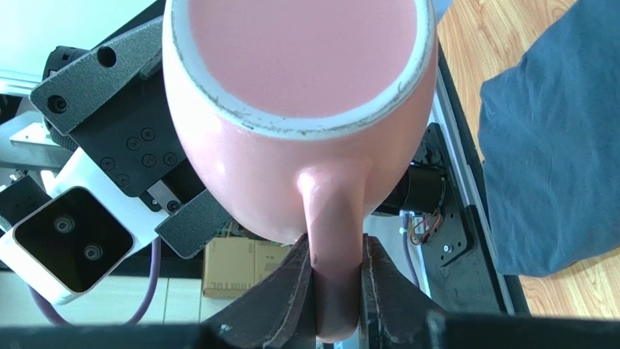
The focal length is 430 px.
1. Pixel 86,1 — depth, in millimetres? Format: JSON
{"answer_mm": 682}
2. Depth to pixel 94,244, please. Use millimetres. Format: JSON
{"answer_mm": 214}
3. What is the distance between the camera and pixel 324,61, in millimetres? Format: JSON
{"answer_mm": 91}
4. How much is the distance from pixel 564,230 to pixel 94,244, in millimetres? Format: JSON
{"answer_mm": 344}
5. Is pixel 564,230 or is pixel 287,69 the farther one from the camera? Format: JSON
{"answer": "pixel 564,230"}
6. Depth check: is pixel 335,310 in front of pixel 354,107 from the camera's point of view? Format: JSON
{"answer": false}
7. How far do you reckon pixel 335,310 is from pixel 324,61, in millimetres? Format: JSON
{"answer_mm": 63}
